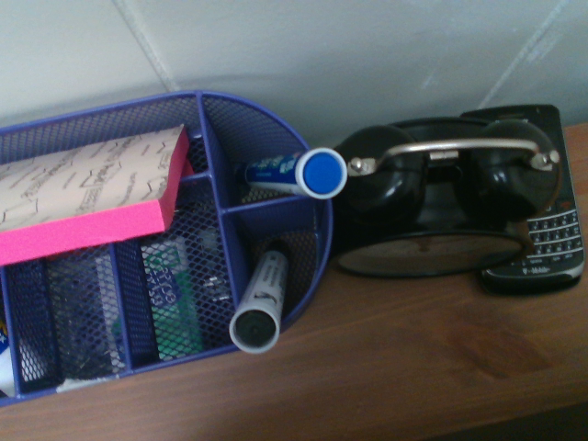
How far does the camera sit from pixel (478, 298)? Answer in cm. A rough figure will do.
Answer:
33 cm
How far does the camera sit from the alarm clock at pixel (440, 202)? Answer in cm. A rough figure will do.
Answer:
23 cm
How far does the camera sit from pixel (69, 102)? Answer in cm. A rough figure will do.
Answer:
23 cm
How far does the camera sit from pixel (314, 19)? Answer in cm. A rough figure will do.
Answer:
21 cm
How far does the camera sit from pixel (304, 231)? Answer in cm. A rough figure will do.
Answer:
32 cm
How far does the camera sit from pixel (446, 395)? Answer in cm. A rough figure will do.
Answer:
32 cm
